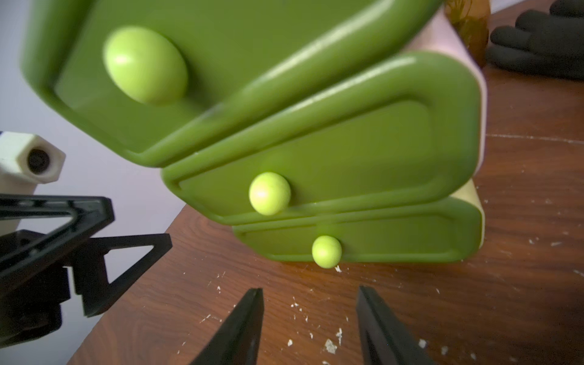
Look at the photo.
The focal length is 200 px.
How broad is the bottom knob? ~2.3 centimeters
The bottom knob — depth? ~15.5 centimeters
